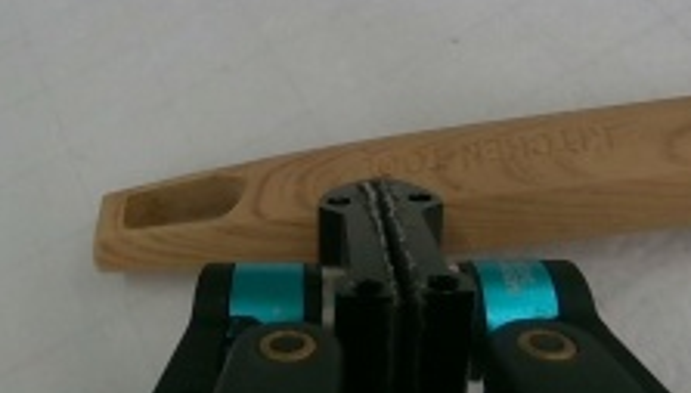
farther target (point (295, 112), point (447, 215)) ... Point (295, 112)
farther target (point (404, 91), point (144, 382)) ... Point (404, 91)
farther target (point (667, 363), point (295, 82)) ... Point (295, 82)
